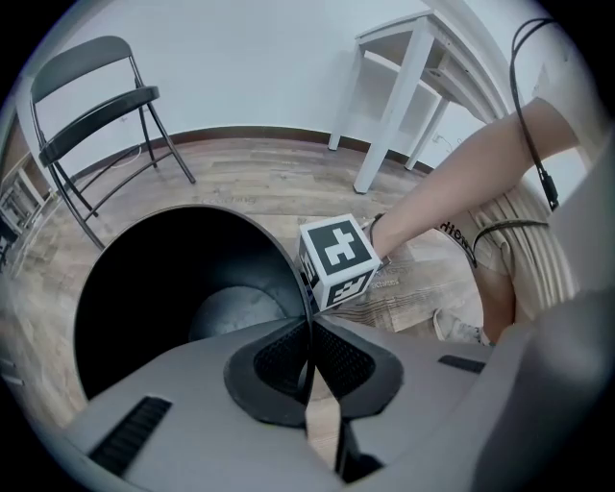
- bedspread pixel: not visible
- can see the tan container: false
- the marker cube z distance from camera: 13.1 cm
